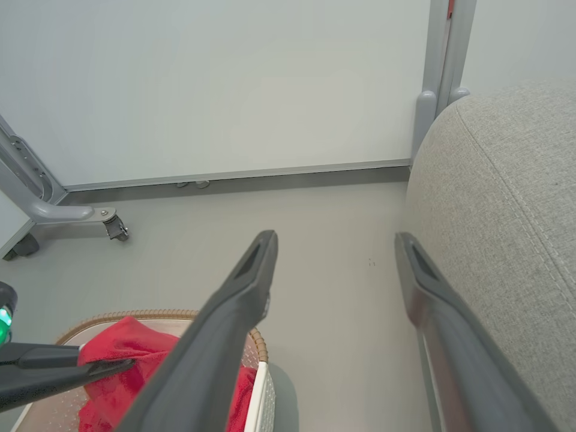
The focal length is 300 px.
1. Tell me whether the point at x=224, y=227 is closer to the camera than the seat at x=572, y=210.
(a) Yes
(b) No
(b) No
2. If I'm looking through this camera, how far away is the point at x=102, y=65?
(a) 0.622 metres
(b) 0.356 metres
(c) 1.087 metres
(a) 0.622 metres
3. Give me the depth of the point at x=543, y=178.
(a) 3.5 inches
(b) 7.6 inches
(b) 7.6 inches
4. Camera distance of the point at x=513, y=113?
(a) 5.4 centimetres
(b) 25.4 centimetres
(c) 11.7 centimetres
(b) 25.4 centimetres
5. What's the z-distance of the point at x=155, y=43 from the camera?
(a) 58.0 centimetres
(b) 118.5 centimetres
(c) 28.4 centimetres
(a) 58.0 centimetres
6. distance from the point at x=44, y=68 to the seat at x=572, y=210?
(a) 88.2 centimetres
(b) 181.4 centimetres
(a) 88.2 centimetres
